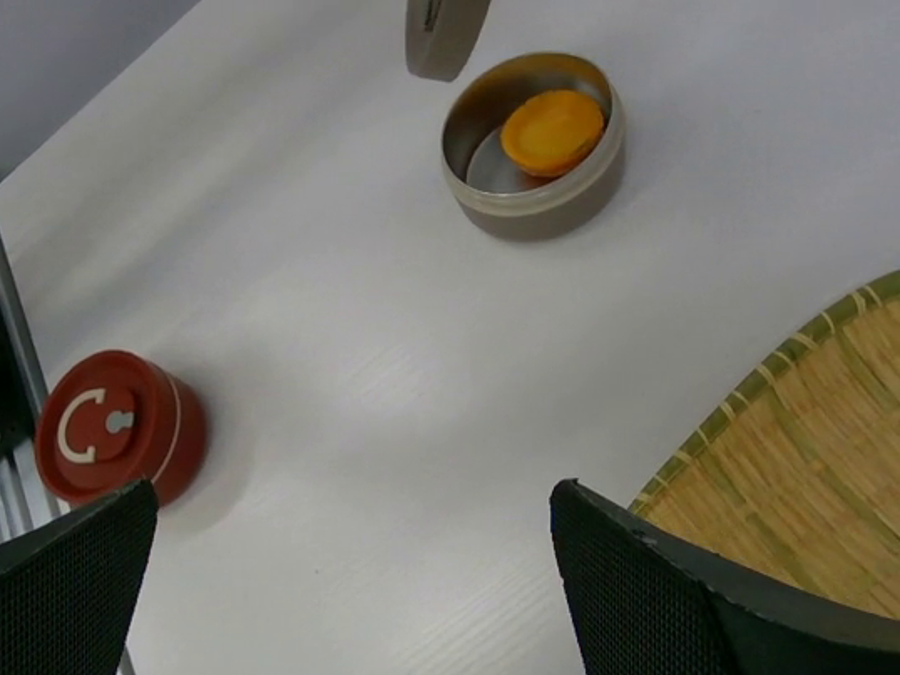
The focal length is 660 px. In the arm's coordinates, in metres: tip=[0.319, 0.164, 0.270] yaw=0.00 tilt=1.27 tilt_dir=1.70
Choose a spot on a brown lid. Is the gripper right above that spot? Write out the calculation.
Brown lid: at (444, 27)
Going straight down, the gripper lands at: (522, 594)
Error right in the image ≈ 0.012 m (measured parallel to the ground, though from here the point appears left of the landing spot)
Error up in the image ≈ 0.234 m
Image right, in the arm's axes = (cos(yaw), sin(yaw)) = (cos(0.00), sin(0.00)) = (1.000, 0.000)
Image up, in the arm's axes = (-sin(yaw), cos(yaw)) = (0.000, 1.000)
Move = error right · image right + error up · image up = 0.012 · (1.000, 0.000) + 0.234 · (0.000, 1.000) = (0.012, 0.234) m
New position = tip + move = (0.319, 0.164) + (0.012, 0.234) = (0.331, 0.398) m
Length of the move = √(0.012² + 0.234²) = 0.234 m
Lined up (within 0.02 m)? 0.234 ≥ 0.02, so no
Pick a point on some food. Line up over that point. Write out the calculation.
Food: at (549, 136)
Going straight down, the gripper lands at: (522, 594)
Error right in the image ≈ 0.047 m
Error up in the image ≈ 0.284 m
Image right, in the arm's axes = (cos(yaw), sin(yaw)) = (cos(0.00), sin(0.00)) = (1.000, 0.000)
Image up, in the arm's axes = (-sin(yaw), cos(yaw)) = (0.000, 1.000)
Move = error right · image right + error up · image up = 0.047 · (1.000, 0.000) + 0.284 · (0.000, 1.000) = (0.047, 0.284) m
New position = tip + move = (0.319, 0.164) + (0.047, 0.284) = (0.366, 0.448) m
Length of the move = √(0.047² + 0.284²) = 0.288 m
Lined up to begin with (within 0.02 m)? 0.288 ≥ 0.02, so no
